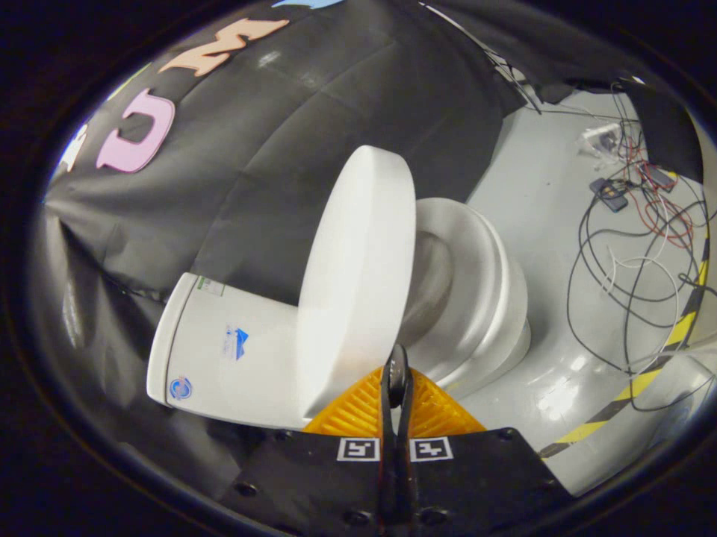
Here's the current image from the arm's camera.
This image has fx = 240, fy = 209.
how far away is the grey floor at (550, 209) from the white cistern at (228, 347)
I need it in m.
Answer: 0.837 meters or so.
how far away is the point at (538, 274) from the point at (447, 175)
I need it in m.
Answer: 0.458 meters or so.
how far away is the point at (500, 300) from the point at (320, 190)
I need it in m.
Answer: 0.567 meters or so.
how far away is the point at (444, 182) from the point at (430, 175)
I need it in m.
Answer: 0.061 meters or so.
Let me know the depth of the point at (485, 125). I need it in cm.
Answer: Close to 65.1 centimeters.
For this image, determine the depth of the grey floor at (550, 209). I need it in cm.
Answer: 49.8 centimeters from the camera.
